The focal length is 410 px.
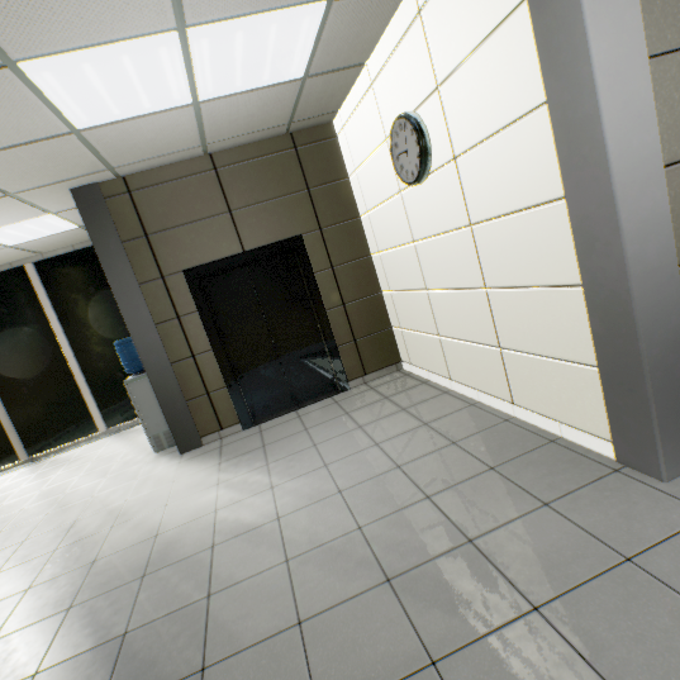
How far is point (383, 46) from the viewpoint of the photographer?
3.44 m

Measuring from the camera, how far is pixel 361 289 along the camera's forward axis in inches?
211

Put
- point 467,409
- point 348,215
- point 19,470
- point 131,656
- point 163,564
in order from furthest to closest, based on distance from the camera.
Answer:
point 19,470, point 348,215, point 467,409, point 163,564, point 131,656

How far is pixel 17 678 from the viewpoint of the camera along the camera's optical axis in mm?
2208

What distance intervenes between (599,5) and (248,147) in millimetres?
3817

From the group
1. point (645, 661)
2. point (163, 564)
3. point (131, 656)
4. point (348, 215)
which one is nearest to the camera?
point (645, 661)

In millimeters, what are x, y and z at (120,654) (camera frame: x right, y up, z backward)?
(-1209, -1730, -2165)

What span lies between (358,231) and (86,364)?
18.1 feet

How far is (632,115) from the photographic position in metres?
1.94

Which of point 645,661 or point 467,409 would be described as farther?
point 467,409

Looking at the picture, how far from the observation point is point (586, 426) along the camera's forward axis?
270cm

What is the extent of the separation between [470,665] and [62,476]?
19.5 feet

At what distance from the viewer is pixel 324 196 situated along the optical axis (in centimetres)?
512

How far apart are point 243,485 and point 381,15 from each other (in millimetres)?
4003

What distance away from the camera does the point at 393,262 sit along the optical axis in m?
4.77

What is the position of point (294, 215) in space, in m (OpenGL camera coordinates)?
(-0.58, 1.54, -5.05)

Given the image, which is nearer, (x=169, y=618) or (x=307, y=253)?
(x=169, y=618)

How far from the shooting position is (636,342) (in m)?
2.12

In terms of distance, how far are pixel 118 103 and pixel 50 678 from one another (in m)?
3.77

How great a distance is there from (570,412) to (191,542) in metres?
2.89

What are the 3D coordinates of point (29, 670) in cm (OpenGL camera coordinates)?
(-178, -190, -224)

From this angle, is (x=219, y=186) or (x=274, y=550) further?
(x=219, y=186)

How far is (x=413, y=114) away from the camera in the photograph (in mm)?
3285
